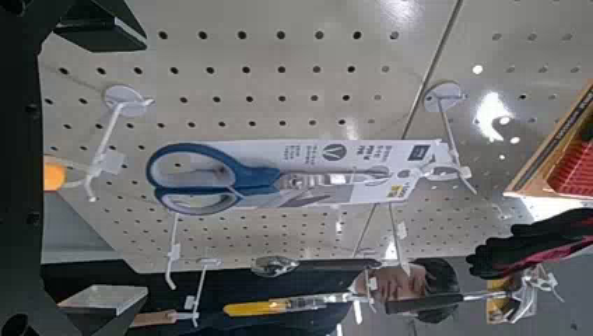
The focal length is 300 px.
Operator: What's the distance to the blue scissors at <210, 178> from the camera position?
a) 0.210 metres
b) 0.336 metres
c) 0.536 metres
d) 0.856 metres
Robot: a
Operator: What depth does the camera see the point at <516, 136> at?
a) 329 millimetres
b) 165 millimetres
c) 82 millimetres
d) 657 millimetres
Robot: a
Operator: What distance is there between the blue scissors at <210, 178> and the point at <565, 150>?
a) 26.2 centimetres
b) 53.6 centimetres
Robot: a
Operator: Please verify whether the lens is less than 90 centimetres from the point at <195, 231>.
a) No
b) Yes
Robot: b
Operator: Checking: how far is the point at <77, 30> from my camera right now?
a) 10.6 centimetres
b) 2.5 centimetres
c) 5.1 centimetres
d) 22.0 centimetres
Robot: a
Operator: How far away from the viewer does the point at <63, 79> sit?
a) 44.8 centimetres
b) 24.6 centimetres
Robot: b
